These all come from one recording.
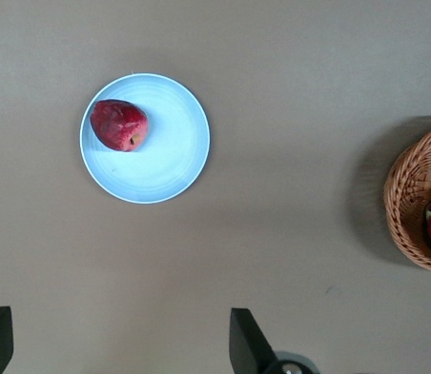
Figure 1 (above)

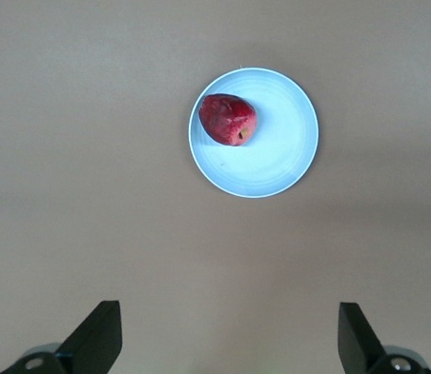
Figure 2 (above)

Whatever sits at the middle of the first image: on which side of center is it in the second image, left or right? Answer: right
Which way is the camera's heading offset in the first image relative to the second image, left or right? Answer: right
